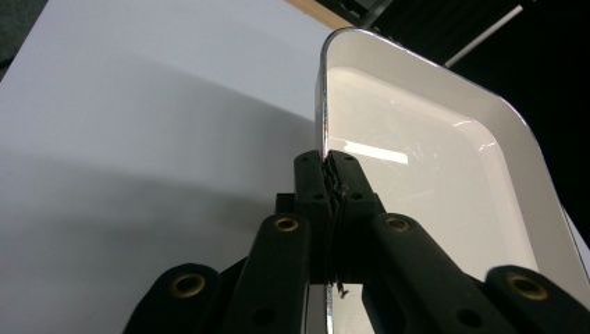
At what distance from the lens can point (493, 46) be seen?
1360 millimetres

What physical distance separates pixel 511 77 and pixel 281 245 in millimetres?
1538

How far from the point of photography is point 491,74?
133.1cm

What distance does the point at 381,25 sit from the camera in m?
2.197

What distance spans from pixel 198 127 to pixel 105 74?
57mm

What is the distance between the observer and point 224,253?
0.156 m

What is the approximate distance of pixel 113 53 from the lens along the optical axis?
0.178 meters

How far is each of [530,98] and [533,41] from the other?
0.786 feet

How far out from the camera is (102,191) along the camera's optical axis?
138 millimetres

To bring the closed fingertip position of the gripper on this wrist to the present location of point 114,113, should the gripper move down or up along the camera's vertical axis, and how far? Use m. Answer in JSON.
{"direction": "up", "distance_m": 0.036}

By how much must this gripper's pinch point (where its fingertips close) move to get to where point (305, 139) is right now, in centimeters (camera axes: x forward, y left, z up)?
(12.6, 0.1, 2.9)

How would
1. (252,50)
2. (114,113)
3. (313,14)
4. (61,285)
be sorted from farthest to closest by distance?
(313,14) > (252,50) > (114,113) > (61,285)

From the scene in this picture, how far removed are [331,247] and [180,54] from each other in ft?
0.601

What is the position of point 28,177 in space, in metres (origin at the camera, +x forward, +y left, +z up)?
(0.125, 0.111, -0.004)

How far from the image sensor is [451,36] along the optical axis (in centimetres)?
227.1

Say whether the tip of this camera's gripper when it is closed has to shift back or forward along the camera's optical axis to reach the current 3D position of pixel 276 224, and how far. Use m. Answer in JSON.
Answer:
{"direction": "back", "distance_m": 0.041}

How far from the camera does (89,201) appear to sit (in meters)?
0.133

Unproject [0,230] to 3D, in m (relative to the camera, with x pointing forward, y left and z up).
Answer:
(0.112, 0.110, -0.023)

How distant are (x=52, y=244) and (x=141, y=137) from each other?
0.214ft

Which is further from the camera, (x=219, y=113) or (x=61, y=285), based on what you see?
(x=219, y=113)

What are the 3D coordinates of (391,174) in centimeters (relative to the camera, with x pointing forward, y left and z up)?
(18.9, -6.0, -0.5)

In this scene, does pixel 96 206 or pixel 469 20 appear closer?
pixel 96 206

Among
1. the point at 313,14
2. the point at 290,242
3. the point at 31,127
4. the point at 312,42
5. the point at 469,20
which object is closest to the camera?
the point at 290,242

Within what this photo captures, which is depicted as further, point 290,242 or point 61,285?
point 61,285

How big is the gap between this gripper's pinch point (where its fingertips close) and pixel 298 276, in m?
0.059

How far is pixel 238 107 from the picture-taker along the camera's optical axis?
0.705ft

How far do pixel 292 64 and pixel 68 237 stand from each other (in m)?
0.223
